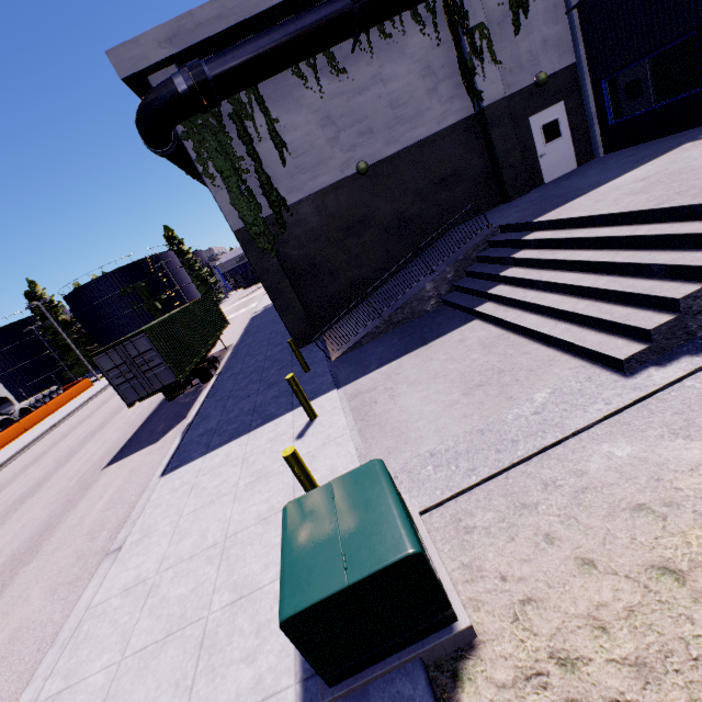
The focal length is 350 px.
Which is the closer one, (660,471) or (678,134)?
(660,471)

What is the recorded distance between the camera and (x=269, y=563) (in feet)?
16.0

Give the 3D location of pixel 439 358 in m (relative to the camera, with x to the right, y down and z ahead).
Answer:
(2.05, 0.17, 8.14)

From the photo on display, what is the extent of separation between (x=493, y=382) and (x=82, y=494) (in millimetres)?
12783

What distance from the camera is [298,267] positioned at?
44.7 feet

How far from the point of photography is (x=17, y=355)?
54.9 m

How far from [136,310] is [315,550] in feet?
203

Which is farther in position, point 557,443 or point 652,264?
point 652,264

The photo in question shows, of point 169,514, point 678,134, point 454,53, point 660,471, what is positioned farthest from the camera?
point 454,53

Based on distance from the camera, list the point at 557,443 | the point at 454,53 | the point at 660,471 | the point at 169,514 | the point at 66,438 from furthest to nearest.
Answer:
the point at 66,438
the point at 454,53
the point at 169,514
the point at 557,443
the point at 660,471

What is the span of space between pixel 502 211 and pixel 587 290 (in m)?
7.43

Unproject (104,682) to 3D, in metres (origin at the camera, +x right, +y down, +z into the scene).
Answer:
(-3.05, 4.11, 4.34)

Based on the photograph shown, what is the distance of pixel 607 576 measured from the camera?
3178 mm

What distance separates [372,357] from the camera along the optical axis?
1002cm

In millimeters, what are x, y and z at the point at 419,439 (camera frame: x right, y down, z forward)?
(1147, 1477, 5871)

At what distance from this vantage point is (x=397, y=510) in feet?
10.9

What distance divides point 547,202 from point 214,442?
39.2 feet

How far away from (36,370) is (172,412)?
195 feet

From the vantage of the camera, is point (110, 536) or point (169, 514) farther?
point (110, 536)

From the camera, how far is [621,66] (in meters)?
11.8

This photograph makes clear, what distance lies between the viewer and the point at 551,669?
9.20 ft

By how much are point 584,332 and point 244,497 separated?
677 cm

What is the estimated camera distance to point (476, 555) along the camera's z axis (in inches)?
152
